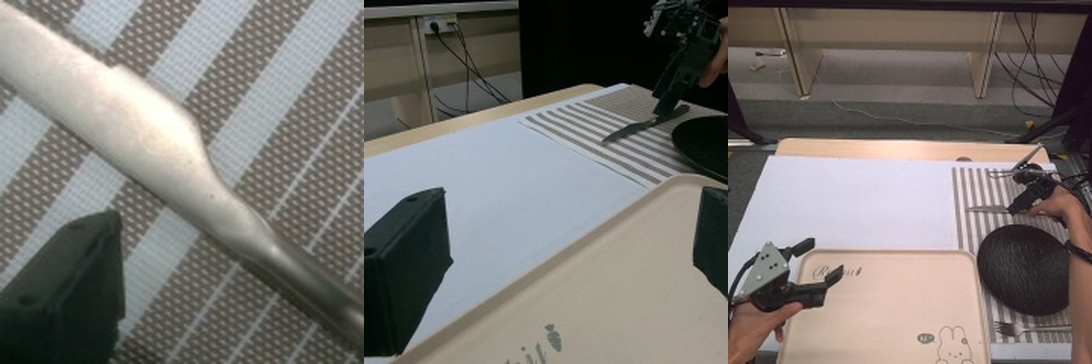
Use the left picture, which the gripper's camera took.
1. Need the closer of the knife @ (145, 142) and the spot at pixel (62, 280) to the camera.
Looks like the spot at pixel (62, 280).
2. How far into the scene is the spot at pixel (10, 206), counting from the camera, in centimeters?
The camera is 13.2 cm from the spot at pixel (10, 206).
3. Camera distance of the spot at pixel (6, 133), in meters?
Estimated at 0.133 m.
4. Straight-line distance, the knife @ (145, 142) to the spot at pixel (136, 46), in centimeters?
Estimated: 2.5 cm.
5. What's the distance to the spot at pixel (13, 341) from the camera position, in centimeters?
Roughly 6.6 cm.
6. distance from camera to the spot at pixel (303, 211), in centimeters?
It's about 13.2 cm away.
